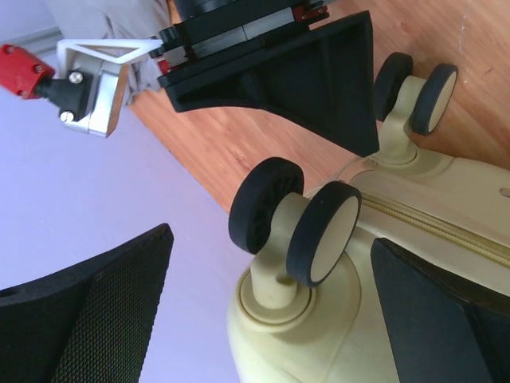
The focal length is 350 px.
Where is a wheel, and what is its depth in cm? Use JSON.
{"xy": [327, 223], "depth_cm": 16.4}
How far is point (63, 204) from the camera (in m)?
0.529
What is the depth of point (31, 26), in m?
0.571
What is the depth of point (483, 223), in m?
0.212
